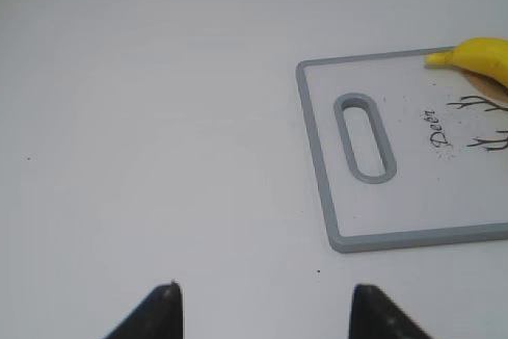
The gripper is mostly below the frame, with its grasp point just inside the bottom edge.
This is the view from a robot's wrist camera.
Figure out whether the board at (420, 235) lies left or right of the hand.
Confirmed: right.
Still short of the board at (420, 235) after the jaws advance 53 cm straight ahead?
No
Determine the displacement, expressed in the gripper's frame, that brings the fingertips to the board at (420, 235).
The gripper should go 12.2 cm right, 9.9 cm down and 25.4 cm forward.
